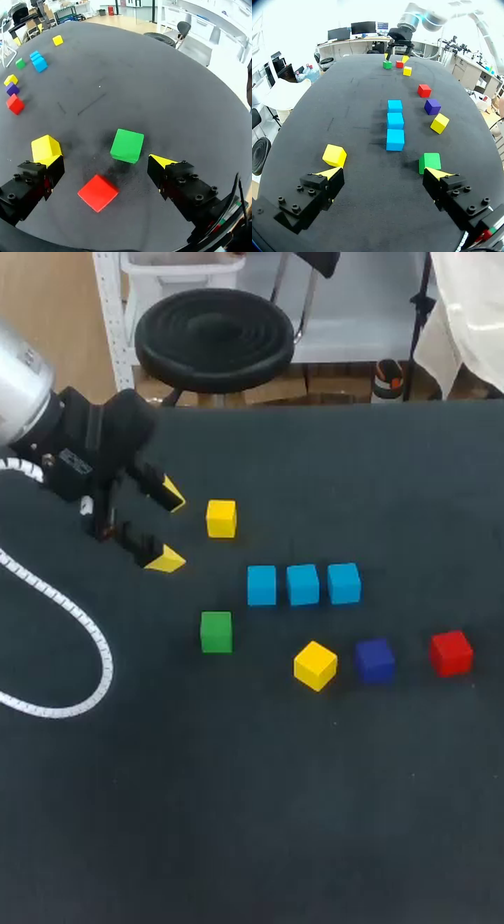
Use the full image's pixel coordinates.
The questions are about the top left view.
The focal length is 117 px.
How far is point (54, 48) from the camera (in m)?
0.333
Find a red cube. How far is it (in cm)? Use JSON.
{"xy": [98, 193], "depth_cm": 9.3}
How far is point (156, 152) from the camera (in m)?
0.135
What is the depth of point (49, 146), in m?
0.124
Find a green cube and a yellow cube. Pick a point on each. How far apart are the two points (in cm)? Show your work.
Green cube: pixel (128, 145), depth ≈ 11.5 cm
Yellow cube: pixel (46, 147), depth ≈ 12.2 cm
Difference across the image ≈ 9.5 cm
Depth difference = 12.2 - 11.5 = 0.7 cm
Total distance = √(difference across the image² + depth difference²) = √(9.5² + 0.7²) = 9.5 cm
